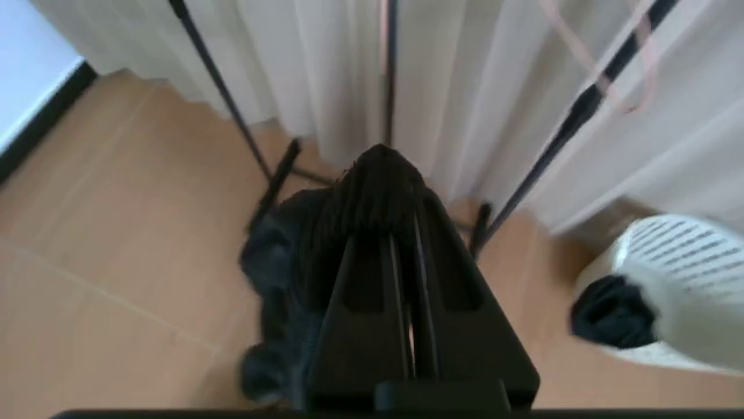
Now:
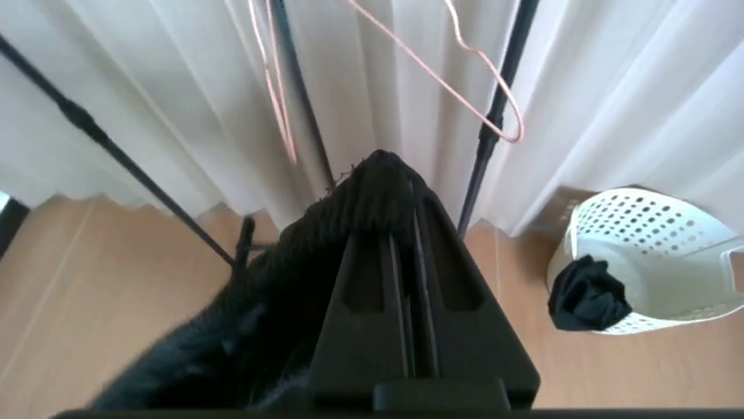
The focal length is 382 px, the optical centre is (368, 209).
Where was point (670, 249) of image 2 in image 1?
[721, 293]
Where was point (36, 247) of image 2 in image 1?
[97, 114]
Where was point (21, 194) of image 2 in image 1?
[93, 60]
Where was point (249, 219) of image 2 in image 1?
[296, 142]
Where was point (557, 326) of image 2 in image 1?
[573, 332]
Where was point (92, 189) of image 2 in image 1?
[158, 71]
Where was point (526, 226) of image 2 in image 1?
[570, 227]
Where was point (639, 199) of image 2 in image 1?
[709, 232]
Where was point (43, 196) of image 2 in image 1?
[113, 66]
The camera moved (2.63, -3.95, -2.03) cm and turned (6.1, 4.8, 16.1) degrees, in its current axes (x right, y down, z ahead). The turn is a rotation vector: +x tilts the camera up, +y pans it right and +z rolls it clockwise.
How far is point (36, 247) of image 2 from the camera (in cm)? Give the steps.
Same point in image 1: (97, 114)
Lens distortion: small
Corrected for the turn = (97, 114) rotated by (-6.1, -4.8, -16.1) degrees = (38, 238)
Shift in y = 238 - 247 = -9 px, too small to triangulate
Depth by eye ≈ 151.5 cm
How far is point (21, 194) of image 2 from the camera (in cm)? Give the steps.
Same point in image 1: (93, 60)
Lens distortion: small
Corrected for the turn = (93, 60) rotated by (-6.1, -4.8, -16.1) degrees = (22, 185)
Shift in y = 185 - 194 = -9 px, too small to triangulate
Depth by eye ≈ 152.2 cm
